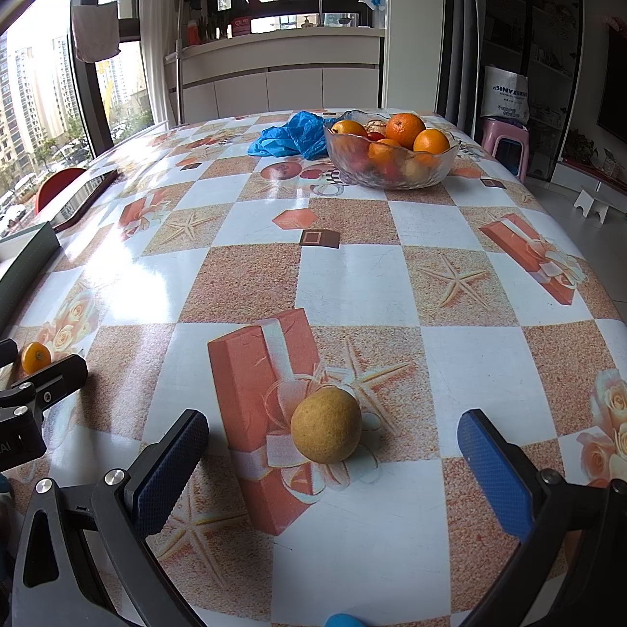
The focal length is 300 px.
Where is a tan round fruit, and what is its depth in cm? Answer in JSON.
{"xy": [327, 421], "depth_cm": 9.3}
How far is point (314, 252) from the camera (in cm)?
18.0
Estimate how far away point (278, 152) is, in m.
0.291
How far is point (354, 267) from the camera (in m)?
0.172
